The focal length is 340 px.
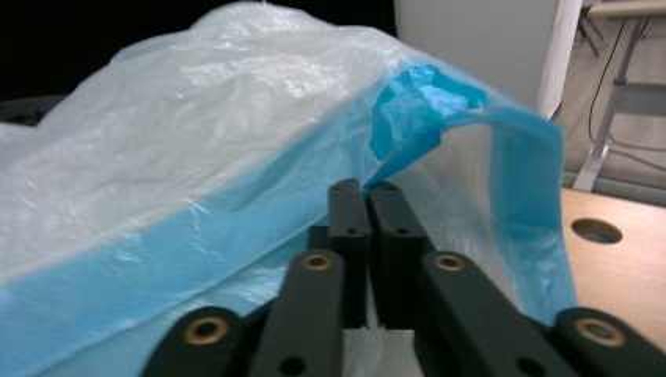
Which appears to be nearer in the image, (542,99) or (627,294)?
(627,294)

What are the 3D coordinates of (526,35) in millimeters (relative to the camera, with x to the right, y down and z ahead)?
(867, -679, 1509)

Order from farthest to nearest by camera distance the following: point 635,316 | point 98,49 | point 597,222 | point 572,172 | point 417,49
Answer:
point 417,49, point 572,172, point 98,49, point 597,222, point 635,316

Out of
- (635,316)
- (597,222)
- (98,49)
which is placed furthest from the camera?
(98,49)

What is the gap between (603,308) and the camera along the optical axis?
0.318 m

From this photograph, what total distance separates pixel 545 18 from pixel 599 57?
7.537 ft

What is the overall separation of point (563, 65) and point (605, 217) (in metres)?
1.902

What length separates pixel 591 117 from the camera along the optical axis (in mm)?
2054

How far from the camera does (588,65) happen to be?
2.931 metres

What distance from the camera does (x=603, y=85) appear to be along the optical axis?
246.1cm

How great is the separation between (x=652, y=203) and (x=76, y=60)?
2098mm

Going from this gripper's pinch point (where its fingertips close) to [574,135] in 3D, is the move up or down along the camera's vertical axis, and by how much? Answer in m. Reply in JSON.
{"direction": "up", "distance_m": 0.296}

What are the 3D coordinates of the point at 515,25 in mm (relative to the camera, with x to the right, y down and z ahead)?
(823, -725, 1517)

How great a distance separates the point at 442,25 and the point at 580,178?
0.964 m

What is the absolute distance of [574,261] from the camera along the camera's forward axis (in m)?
0.371

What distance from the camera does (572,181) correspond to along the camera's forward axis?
153.3 cm

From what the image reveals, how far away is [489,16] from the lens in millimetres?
1558

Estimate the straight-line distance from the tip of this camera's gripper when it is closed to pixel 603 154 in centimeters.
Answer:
201.0

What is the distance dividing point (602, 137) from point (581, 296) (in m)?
1.629

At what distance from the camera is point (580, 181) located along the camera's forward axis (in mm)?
1477

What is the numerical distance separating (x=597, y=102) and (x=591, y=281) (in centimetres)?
246.3

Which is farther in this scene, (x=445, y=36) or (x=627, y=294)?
(x=445, y=36)

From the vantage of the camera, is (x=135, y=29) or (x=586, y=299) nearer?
(x=586, y=299)

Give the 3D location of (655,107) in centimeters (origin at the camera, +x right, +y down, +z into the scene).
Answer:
(134.7, -33.4, 141.5)

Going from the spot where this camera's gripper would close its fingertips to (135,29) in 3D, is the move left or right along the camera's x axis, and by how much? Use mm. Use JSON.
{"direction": "left", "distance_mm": 604}

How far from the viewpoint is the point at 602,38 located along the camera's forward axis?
11.707 ft

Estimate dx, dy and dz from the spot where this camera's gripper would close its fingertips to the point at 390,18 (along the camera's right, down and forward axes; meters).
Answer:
(0.293, -0.887, 1.651)
